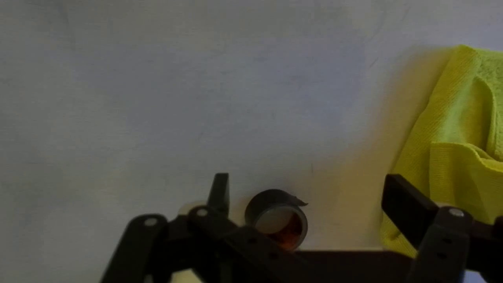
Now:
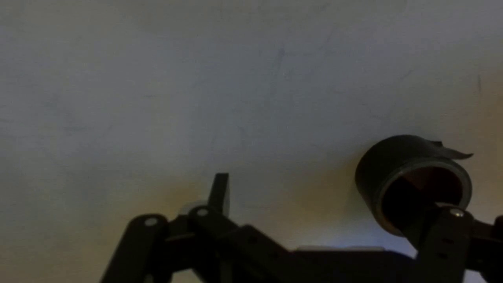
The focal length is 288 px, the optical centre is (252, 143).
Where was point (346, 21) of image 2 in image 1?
[243, 120]
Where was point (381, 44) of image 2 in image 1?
[262, 135]
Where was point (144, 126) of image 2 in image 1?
[97, 165]
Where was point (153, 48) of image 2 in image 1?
[117, 114]
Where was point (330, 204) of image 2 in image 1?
hidden
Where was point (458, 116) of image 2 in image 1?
[302, 182]
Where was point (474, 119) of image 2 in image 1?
[311, 185]
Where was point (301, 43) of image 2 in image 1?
[216, 127]
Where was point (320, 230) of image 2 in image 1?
hidden
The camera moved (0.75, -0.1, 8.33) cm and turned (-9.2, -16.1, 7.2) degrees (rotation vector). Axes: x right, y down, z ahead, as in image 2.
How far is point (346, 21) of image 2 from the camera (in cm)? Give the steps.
In image 1: (243, 120)
Lens distortion: small
Without the rotation = (243, 120) rotated by (9.2, 16.1, -7.2) degrees = (320, 67)
Disparity in y = 67 − 21 = 46 px
Pixels from centre = 67 − 143 = -76 px
Depth = (focal length × move down − pixels from centre × move ahead) / disparity = (288 × (-0.1) − (-76) × 8.33) / 46 = (-28.8 − (-633.08)) / 46 = 604.28 / 46 = 13.1 cm
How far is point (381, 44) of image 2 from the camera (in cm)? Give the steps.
In image 1: (262, 135)
Lens distortion: small
Without the rotation = (262, 135) rotated by (9.2, 16.1, -7.2) degrees = (343, 80)
Disparity in x = 343 − 381 = -38 px
Pixels from centre = 343 − 252 = 91 px
Depth = (focal length × move right − pixels from centre × move ahead) / disparity = (288 × 0.75 − 91 × 8.33) / (-38) = (216 − 758.03) / (-38) = -542.03 / (-38) = 14.3 cm
